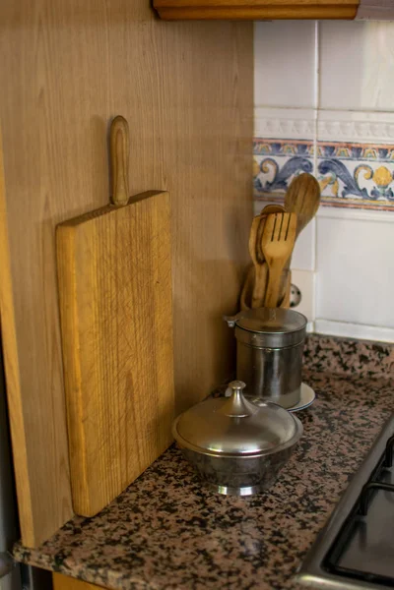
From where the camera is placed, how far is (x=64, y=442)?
0.98 meters

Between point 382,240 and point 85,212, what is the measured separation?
0.59 meters

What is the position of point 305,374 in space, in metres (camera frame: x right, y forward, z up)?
(0.19, 1.44, -0.14)

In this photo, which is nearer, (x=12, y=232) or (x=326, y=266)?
(x=12, y=232)

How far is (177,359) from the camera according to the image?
4.01 feet

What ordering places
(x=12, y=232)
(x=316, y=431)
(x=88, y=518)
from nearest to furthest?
(x=12, y=232) → (x=88, y=518) → (x=316, y=431)

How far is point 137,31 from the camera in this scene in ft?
3.38

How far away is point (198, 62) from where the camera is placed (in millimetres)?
1198

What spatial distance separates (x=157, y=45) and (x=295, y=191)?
0.36m

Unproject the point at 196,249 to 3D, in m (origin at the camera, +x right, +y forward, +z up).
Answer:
(0.00, 1.25, 0.07)

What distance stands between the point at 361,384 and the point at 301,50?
0.56 m

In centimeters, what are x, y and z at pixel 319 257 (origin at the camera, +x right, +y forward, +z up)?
(21, 142, 6)

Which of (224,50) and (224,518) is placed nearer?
(224,518)

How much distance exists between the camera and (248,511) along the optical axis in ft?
3.42

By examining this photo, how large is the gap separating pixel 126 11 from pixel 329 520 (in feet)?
2.18

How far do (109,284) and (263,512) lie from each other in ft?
1.13

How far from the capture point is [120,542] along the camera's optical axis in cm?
98

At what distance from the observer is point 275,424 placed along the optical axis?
1.07 metres

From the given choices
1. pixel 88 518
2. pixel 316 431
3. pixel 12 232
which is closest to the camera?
pixel 12 232

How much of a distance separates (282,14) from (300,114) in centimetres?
35

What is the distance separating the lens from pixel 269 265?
4.27 feet

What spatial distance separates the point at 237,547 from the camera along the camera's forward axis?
0.97m

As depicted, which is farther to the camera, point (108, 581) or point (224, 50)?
point (224, 50)
